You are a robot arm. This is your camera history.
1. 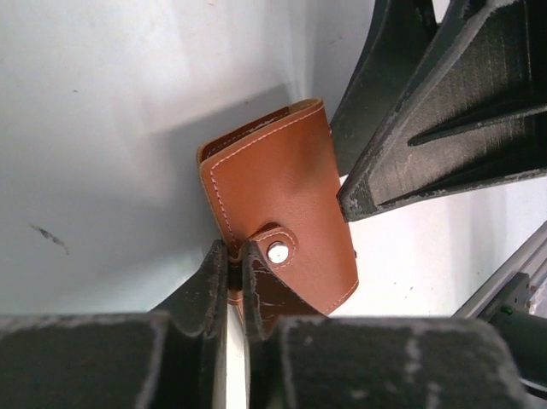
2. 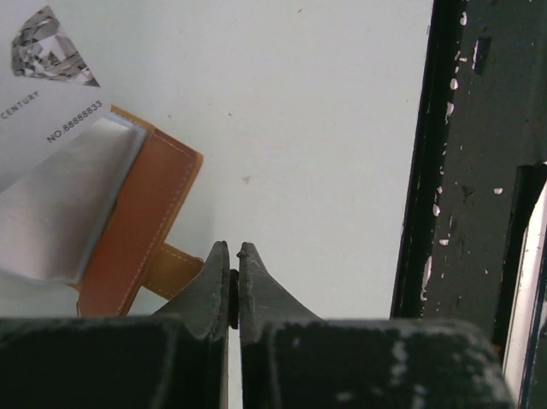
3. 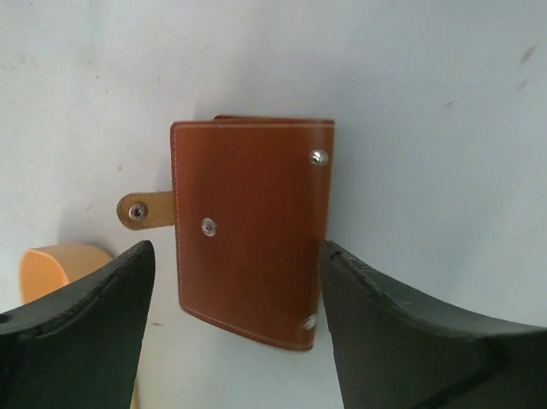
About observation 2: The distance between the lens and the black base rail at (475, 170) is 8.0 inches.
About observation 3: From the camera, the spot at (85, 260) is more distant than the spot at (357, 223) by 3.7 inches.
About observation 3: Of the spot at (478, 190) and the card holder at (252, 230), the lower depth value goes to the spot at (478, 190).
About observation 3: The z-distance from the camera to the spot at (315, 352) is 7.1 inches.
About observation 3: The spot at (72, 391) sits 2.9 inches from the camera.
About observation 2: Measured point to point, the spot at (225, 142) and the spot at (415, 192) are 4.2 inches apart.
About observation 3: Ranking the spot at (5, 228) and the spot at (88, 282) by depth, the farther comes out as the spot at (5, 228).
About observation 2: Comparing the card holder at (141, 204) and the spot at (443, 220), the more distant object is the spot at (443, 220).
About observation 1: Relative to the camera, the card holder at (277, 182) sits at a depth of 6.0 inches.
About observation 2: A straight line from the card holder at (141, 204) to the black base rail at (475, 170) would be 6.8 inches long.
